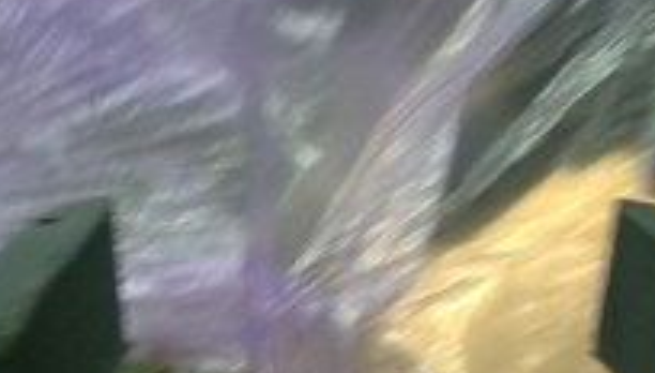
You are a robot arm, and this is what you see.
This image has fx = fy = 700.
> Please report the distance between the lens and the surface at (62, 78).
141 millimeters
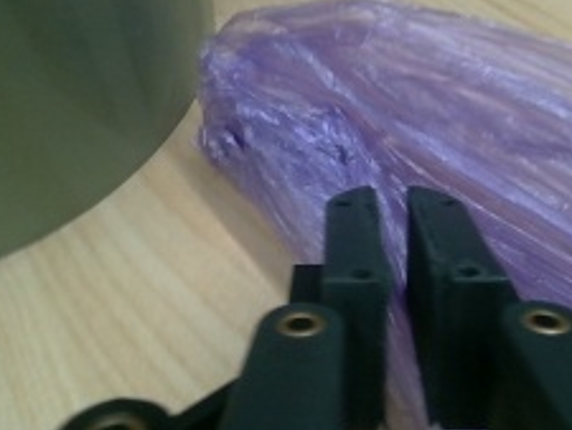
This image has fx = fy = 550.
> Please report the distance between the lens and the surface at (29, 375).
144 millimeters
